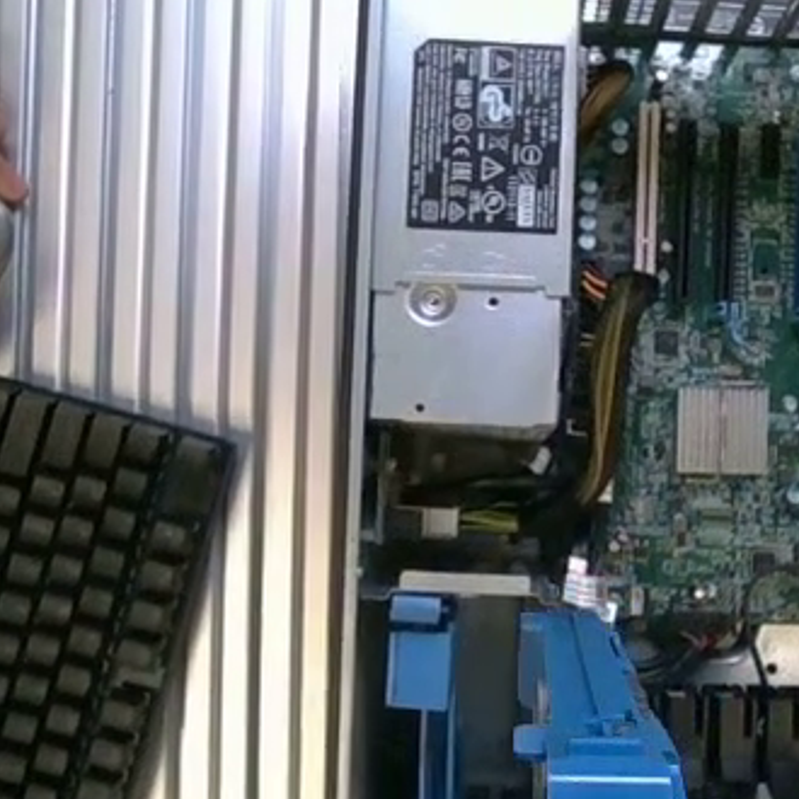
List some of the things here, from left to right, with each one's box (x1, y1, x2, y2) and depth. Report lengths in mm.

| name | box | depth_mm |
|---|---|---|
| black RAM slot | [668, 119, 700, 303] | 467 |
| black RAM slot | [712, 126, 741, 303] | 464 |

